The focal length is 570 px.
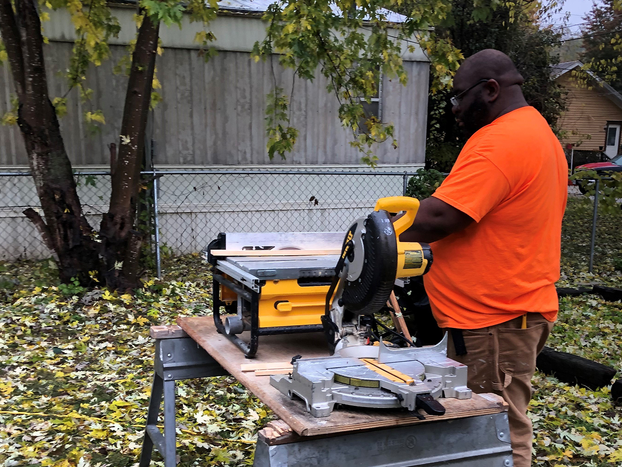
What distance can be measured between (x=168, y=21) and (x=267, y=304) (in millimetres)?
3512

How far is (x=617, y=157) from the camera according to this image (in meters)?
27.2

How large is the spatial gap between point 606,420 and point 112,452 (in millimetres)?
3529

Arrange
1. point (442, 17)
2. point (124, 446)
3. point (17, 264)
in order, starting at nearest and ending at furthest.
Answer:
1. point (124, 446)
2. point (442, 17)
3. point (17, 264)

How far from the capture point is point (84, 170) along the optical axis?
8.78m

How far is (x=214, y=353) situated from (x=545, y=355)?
152 inches

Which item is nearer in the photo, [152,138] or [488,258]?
[488,258]

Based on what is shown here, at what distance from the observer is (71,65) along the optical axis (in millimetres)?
7433

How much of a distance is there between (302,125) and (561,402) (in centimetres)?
655

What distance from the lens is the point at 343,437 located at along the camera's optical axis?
1.65 m

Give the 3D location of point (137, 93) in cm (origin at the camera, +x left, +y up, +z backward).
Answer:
(198, 159, -656)

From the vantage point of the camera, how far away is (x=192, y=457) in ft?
12.1

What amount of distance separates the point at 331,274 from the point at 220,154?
24.6 feet

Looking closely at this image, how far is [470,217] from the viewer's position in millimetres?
2110

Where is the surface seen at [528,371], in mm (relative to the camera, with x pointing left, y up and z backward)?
(-905, -573, -2367)

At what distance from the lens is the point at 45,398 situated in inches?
172

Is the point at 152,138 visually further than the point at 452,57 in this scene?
Yes

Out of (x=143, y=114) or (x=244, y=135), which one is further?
(x=244, y=135)

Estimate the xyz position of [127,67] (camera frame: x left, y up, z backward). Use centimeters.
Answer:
(239, 216, -752)

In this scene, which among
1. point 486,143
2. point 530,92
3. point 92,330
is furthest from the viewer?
point 530,92

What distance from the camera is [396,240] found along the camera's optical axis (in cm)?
171

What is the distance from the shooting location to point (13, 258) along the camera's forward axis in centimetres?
846

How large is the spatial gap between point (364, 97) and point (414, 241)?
5789mm
